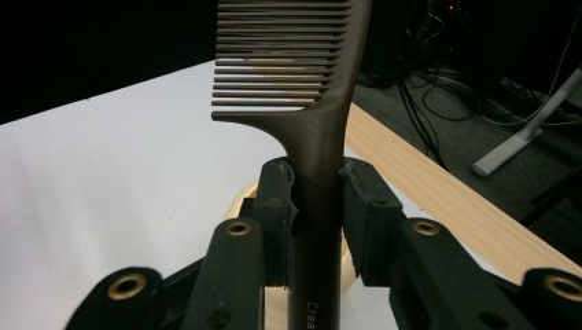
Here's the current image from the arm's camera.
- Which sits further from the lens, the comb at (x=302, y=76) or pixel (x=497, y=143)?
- Pixel (x=497, y=143).
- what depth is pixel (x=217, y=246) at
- 6.4 cm.
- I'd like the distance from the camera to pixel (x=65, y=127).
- 38.6 cm.
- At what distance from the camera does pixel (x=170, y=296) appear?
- 6.4 cm.
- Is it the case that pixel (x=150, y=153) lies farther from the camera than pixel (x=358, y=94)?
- No.
